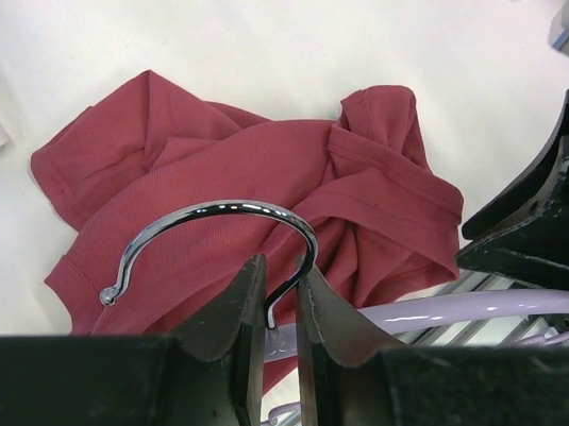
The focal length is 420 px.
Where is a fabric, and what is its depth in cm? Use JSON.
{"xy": [155, 151], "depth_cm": 30.0}
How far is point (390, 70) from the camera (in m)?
0.420
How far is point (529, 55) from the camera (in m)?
0.493
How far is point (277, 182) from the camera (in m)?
0.312
